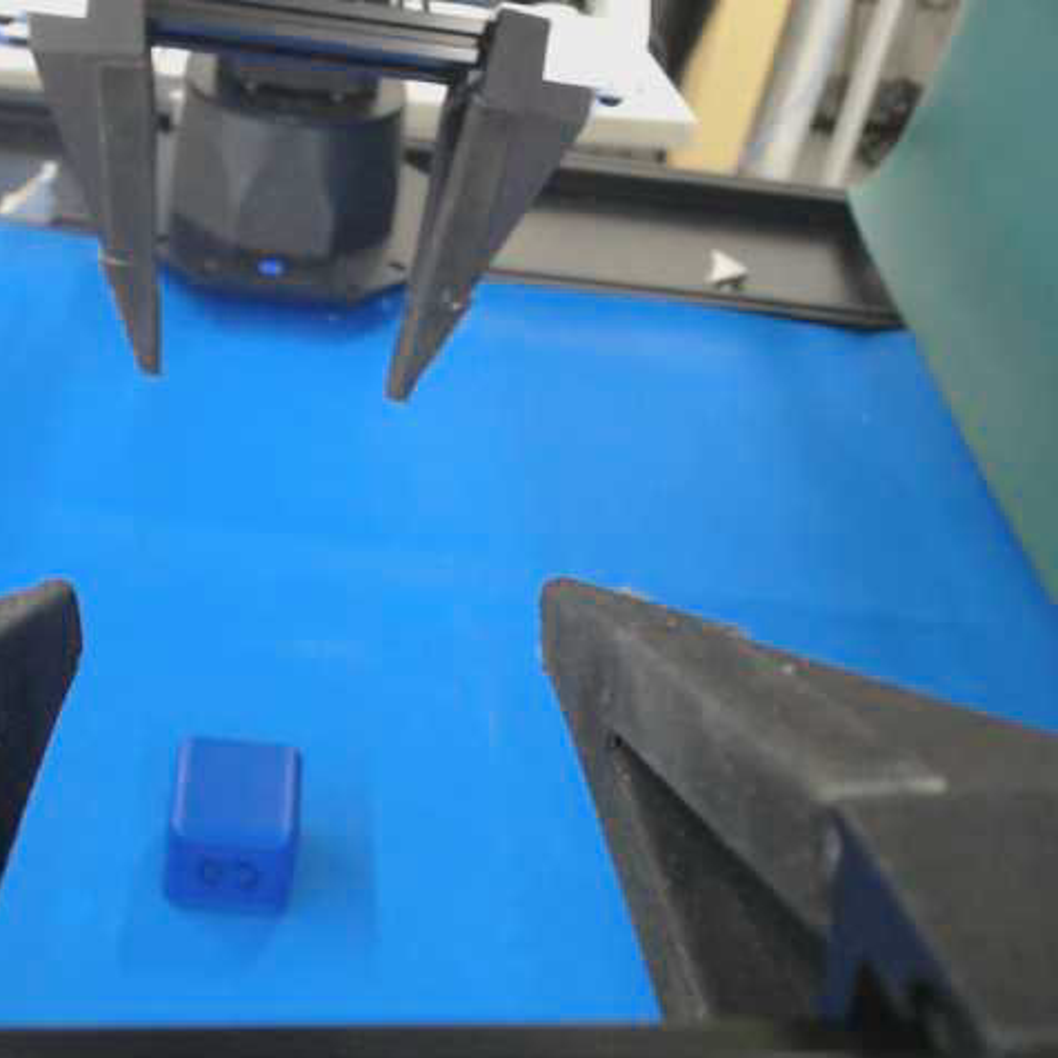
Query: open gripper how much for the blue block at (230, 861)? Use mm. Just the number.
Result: 39
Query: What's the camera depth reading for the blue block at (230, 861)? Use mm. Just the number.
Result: 444
